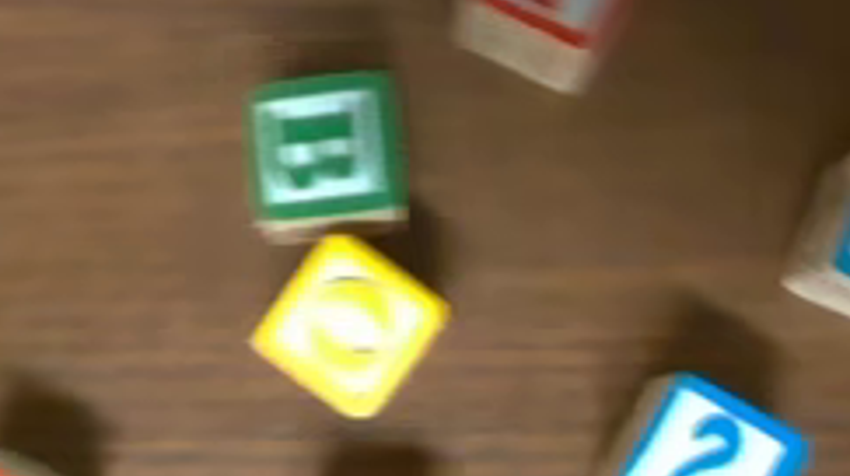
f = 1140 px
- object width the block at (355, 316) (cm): 3.1
